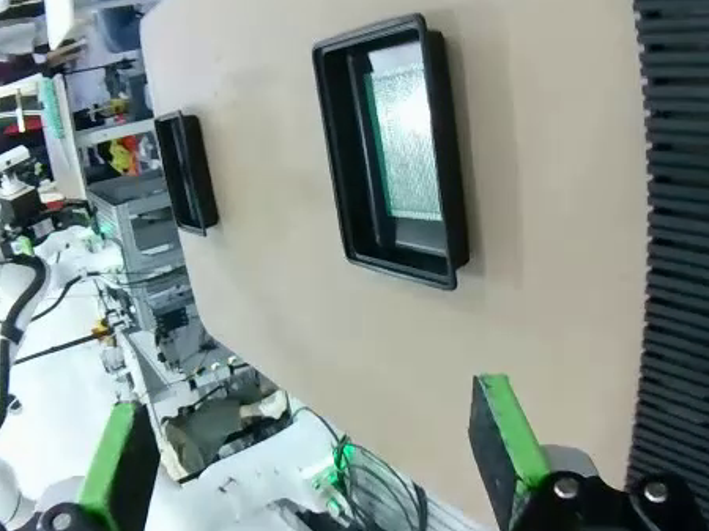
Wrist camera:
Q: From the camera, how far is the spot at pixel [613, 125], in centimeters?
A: 28.8 centimeters
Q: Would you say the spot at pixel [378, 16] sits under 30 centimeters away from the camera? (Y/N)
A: N
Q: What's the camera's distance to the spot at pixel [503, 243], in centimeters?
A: 38.6 centimeters
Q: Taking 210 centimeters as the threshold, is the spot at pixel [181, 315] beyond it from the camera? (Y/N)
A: Y
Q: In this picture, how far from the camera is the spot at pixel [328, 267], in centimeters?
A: 60.0 centimeters
